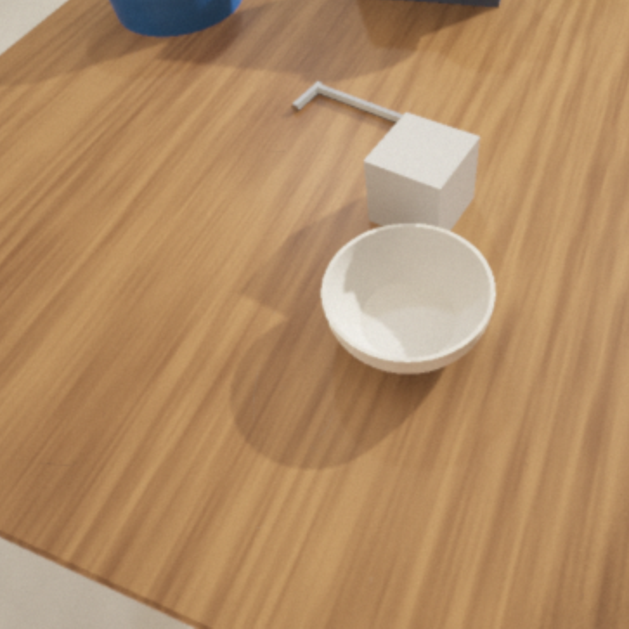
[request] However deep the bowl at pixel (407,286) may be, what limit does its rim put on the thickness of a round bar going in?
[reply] 8 cm
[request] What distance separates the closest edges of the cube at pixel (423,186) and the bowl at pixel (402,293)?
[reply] 1 cm
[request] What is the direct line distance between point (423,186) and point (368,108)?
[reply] 13 cm
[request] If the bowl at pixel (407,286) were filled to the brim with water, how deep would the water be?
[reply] 3 cm
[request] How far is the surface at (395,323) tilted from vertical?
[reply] 90°
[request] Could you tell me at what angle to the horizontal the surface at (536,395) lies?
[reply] 0°
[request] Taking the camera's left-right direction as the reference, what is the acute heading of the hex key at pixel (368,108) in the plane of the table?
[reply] 37°
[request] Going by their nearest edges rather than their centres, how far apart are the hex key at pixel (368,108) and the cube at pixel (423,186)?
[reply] 4 cm
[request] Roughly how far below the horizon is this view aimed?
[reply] 54°
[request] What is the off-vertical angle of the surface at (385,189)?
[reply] 0°
